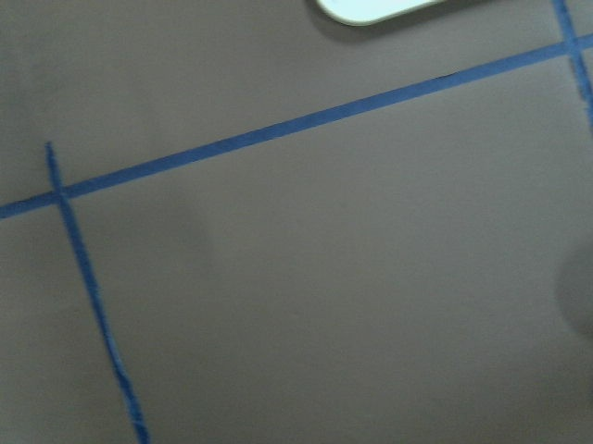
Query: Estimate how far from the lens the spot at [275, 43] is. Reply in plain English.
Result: Maybe 31.7 cm.
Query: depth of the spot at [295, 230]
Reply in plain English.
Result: The spot at [295, 230] sits about 32.1 cm away.
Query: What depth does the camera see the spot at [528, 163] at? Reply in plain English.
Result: It's 31.8 cm away.
